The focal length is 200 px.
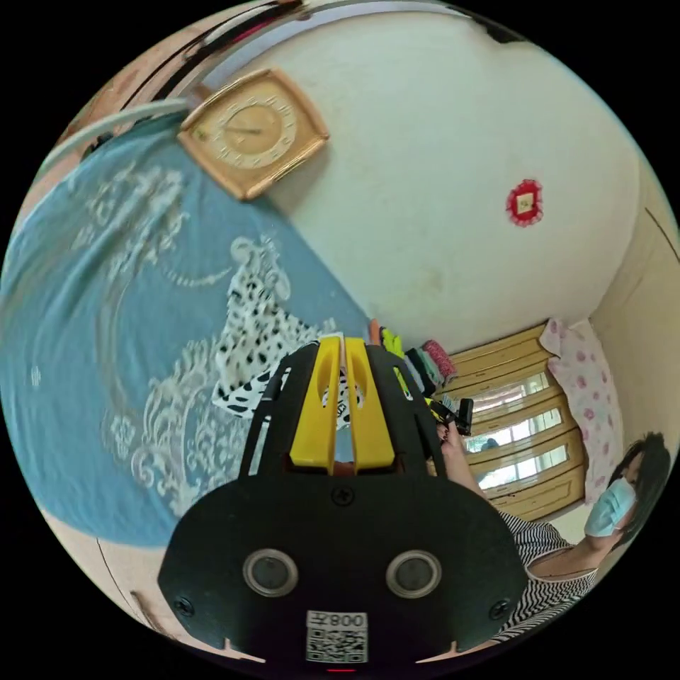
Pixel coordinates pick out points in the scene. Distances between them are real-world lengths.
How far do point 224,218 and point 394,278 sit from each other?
35.48 inches

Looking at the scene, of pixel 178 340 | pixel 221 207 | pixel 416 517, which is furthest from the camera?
pixel 221 207

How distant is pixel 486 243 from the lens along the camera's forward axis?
0.84 metres

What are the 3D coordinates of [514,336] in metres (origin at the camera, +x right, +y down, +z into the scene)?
(1.859, -0.102, 1.676)

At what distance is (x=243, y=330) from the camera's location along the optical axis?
1.463 ft

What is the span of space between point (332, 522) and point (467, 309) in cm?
166.3

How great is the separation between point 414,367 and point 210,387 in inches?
59.18

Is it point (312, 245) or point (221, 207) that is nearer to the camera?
point (221, 207)

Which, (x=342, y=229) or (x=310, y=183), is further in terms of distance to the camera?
(x=342, y=229)

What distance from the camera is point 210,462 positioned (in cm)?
27.5

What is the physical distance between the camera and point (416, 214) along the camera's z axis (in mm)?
740

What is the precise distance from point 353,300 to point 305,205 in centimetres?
62.1

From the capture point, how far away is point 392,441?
67 millimetres

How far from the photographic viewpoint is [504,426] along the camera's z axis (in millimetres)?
1437

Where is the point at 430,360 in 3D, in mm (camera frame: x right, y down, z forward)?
(729, 123, 1575)

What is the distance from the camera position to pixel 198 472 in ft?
0.82

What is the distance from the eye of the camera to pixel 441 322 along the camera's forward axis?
1.50 m

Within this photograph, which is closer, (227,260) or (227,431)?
(227,431)

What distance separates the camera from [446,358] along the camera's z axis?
1523mm

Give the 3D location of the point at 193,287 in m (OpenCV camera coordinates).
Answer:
(-0.321, -0.124, 0.341)

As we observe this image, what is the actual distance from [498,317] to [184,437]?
2103mm

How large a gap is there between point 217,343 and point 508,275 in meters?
1.61

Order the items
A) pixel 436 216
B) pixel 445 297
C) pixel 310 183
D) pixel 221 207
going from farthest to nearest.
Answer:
pixel 445 297, pixel 436 216, pixel 310 183, pixel 221 207
